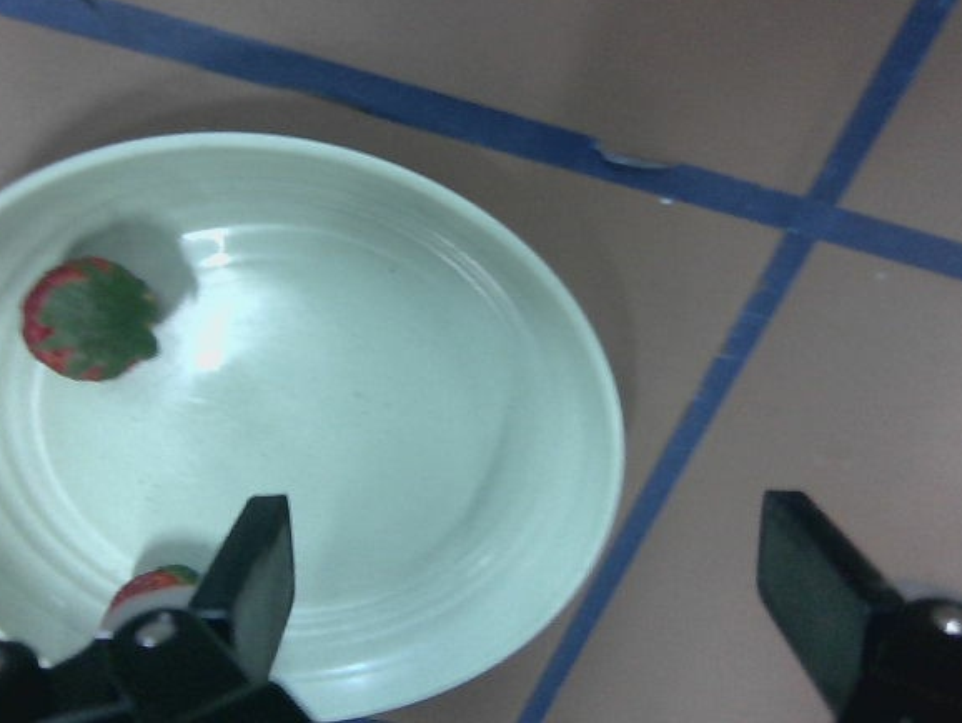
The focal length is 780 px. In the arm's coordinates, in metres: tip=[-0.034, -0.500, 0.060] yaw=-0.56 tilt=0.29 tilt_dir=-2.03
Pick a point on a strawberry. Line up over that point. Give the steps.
Strawberry: at (90, 314)
Where the gripper would land: (506, 356)
Gap right in the picture ≈ -0.102 m
Gap up in the picture ≈ 0.023 m
Picture right, in the arm's axes = (cos(yaw), sin(yaw)) = (cos(-0.56), sin(-0.56)) = (0.847, -0.531)
Picture up, in the arm's axes = (-sin(yaw), cos(yaw)) = (0.531, 0.847)
Move = gap right · picture right + gap up · picture up = -0.102 · (0.847, -0.531) + 0.023 · (0.531, 0.847) = (-0.074, 0.074) m
Goal = tip + move = (-0.034, -0.500) + (-0.074, 0.074) = (-0.108, -0.426) m
Length of the move = √((-0.074)² + 0.074²) = 0.105 m
Lined up before the move (within 0.02 m)? 0.105 ≥ 0.02, so no
